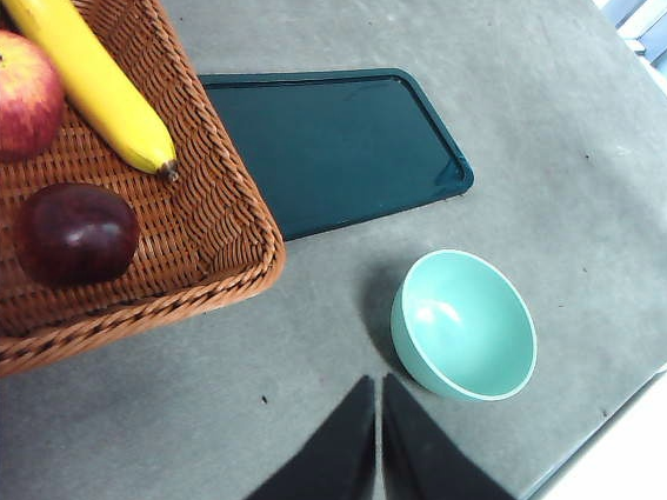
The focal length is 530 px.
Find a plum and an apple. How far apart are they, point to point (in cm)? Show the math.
Plum: at (75, 232), depth ≈ 28.2 cm
Apple: at (24, 94), depth ≈ 29.9 cm
Gap across the image ≈ 8.7 cm
Depth gap = 29.9 − 28.2 = 1.7 cm
Distance = √(gap across the image² + depth gap²) = √(8.7² + 1.7²) = 8.9 cm
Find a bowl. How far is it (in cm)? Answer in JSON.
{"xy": [465, 325], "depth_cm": 45.9}
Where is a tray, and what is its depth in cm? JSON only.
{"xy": [335, 144], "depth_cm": 49.7}
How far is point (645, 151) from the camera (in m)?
0.81
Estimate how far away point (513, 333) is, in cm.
43.7
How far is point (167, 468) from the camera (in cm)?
30.9
